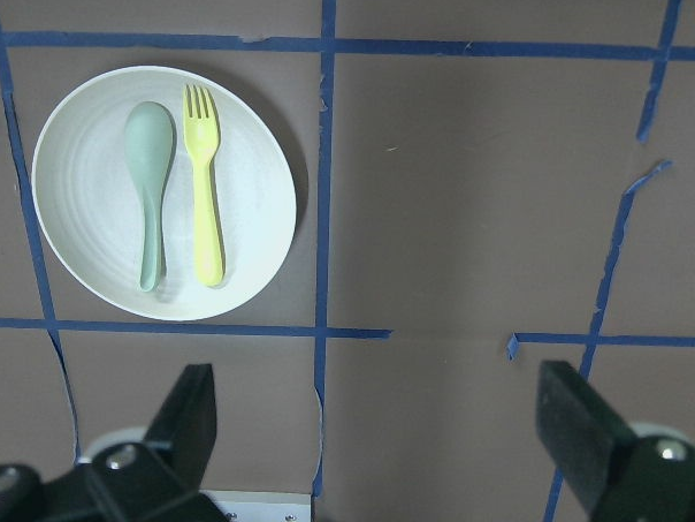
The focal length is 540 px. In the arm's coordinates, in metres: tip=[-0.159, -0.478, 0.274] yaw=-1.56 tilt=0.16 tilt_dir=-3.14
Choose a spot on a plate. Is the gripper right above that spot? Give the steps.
Plate: at (88, 205)
Spot straight below the gripper: (358, 167)
Offset right in the picture: about -0.214 m
Offset up in the picture: about -0.026 m
Picture right, in the arm's axes = (cos(yaw), sin(yaw)) = (cos(-1.56), sin(-1.56)) = (0.011, -1.000)
Picture up, in the arm's axes = (-sin(yaw), cos(yaw)) = (1.000, 0.011)
Move = offset right * picture right + offset up * picture up = -0.214 * (0.011, -1.000) + (-0.026) * (1.000, 0.011) = (-0.028, 0.214) m
Goal = tip + move = (-0.159, -0.478) + (-0.028, 0.214) = (-0.187, -0.264) m
Length of the move = sqrt((-0.028)^2 + 0.214^2) = 0.216 m
Lined up (within 0.02 m)? 0.216 >= 0.02, so no
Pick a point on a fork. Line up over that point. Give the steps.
Fork: at (200, 112)
Spot straight below the gripper: (358, 167)
Offset right in the picture: about -0.115 m
Offset up in the picture: about 0.045 m
Picture right, in the arm's axes = (cos(yaw), sin(yaw)) = (cos(-1.56), sin(-1.56)) = (0.011, -1.000)
Picture up, in the arm's axes = (-sin(yaw), cos(yaw)) = (1.000, 0.011)
Move = offset right * picture right + offset up * picture up = -0.115 * (0.011, -1.000) + 0.045 * (1.000, 0.011) = (0.044, 0.115) m
Goal = tip + move = (-0.159, -0.478) + (0.044, 0.115) = (-0.115, -0.363) m
Length of the move = sqrt(0.044^2 + 0.115^2) = 0.123 m
Lined up already (within 0.02 m)? 0.123 >= 0.02, so no
